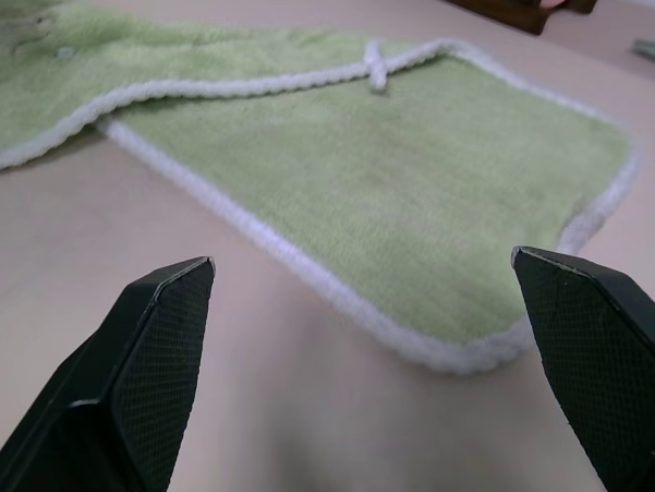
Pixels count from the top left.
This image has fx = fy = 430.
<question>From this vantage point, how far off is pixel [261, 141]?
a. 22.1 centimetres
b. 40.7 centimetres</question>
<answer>a</answer>
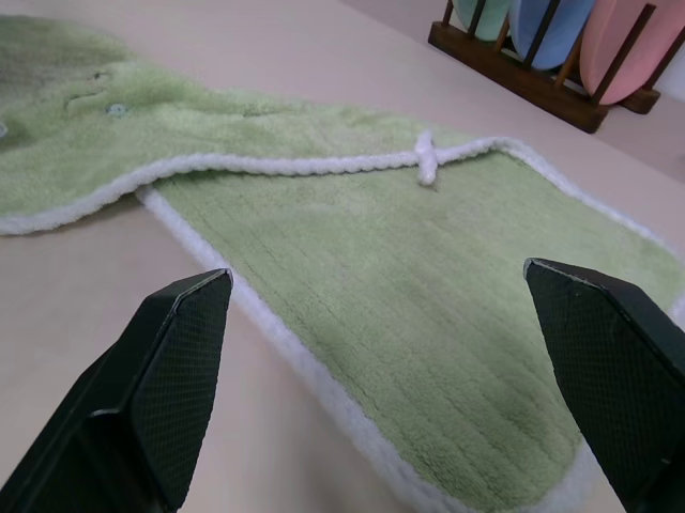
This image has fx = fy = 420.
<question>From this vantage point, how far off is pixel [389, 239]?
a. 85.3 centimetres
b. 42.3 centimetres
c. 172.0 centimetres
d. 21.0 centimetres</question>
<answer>d</answer>
